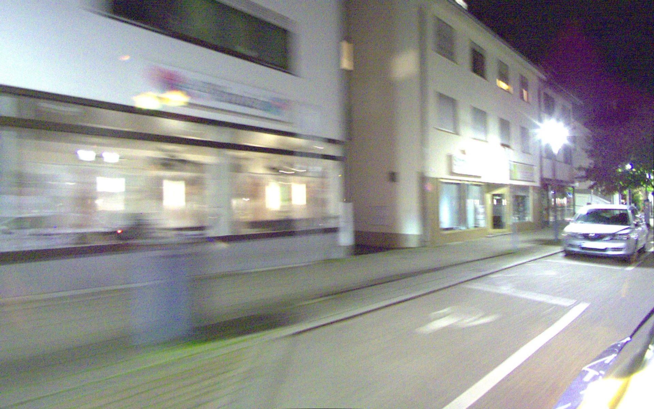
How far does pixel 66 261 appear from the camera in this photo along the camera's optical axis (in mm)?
5309

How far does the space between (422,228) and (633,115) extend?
2218 cm

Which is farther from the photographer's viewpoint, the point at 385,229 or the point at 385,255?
the point at 385,229

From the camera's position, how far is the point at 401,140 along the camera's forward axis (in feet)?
40.5

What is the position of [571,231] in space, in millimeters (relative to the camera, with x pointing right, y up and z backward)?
(7430, -894, -10084)

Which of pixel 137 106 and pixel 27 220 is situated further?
pixel 137 106

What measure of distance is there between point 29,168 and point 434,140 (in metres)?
12.8

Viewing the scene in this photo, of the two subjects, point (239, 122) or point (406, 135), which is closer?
point (239, 122)

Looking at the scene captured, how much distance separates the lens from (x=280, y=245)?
7957mm

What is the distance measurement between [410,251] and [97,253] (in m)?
8.11

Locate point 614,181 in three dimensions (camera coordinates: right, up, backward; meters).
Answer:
(19.99, 1.29, -23.16)

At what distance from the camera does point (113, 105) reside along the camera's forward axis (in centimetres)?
574

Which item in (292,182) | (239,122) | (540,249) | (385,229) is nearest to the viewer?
(239,122)

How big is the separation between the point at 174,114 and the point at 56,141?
14.7 ft

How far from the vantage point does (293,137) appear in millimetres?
8699

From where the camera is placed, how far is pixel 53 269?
5204mm

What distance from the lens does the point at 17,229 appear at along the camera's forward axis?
5.10 metres

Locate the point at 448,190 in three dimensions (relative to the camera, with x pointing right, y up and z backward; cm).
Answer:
(498, 38, -1343)

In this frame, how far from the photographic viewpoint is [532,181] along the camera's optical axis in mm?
19372

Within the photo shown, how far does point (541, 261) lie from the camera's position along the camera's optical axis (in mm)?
8702

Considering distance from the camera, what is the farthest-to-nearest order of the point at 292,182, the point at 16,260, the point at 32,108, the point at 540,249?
the point at 540,249 > the point at 292,182 > the point at 32,108 > the point at 16,260

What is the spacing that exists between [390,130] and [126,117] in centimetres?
900

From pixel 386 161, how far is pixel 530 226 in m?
11.2
